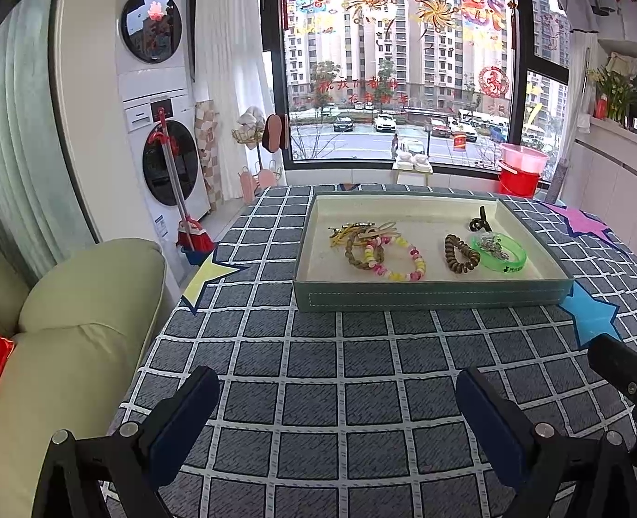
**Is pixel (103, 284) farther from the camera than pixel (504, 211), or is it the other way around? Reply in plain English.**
It would be pixel (103, 284).

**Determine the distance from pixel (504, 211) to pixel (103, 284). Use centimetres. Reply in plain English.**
My estimate is 71.1 centimetres.

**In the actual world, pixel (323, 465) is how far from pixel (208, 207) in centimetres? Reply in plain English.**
It comes to 191.4 centimetres.

